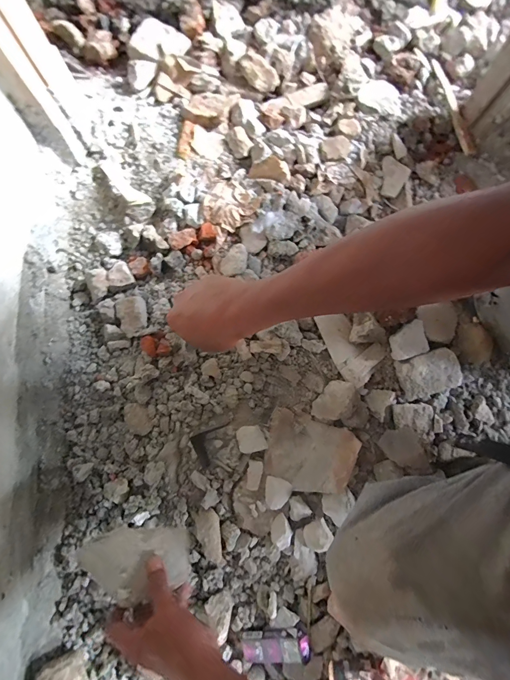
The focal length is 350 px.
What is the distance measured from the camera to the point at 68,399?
622mm

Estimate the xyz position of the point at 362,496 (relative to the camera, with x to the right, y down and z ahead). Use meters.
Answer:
(0.139, 0.201, 0.447)

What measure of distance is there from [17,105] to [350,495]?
84.7 cm

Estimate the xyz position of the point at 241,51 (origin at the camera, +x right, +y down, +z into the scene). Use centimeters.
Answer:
(-2.9, -64.3, 77.4)

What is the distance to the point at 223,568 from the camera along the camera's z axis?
594 millimetres

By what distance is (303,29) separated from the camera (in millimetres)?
787

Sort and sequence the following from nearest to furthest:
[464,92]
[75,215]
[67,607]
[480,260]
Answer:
[480,260], [67,607], [75,215], [464,92]

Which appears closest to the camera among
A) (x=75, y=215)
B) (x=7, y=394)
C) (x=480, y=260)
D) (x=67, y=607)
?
(x=480, y=260)

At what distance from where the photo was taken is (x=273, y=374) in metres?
0.67

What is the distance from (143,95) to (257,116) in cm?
26.1

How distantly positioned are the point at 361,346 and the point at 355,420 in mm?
140

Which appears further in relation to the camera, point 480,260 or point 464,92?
point 464,92

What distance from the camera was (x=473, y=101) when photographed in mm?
695

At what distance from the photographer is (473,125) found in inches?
27.63

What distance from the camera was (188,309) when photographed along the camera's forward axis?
1.246ft

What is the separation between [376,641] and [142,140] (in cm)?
90.8

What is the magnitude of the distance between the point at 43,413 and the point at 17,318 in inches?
6.75

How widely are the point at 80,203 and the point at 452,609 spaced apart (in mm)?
834

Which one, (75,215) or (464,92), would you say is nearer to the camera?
(75,215)

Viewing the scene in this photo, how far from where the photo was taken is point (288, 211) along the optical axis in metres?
0.70

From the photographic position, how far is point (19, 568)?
1.645 feet

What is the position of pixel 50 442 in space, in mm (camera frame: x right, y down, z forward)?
(-352, 177, 596)
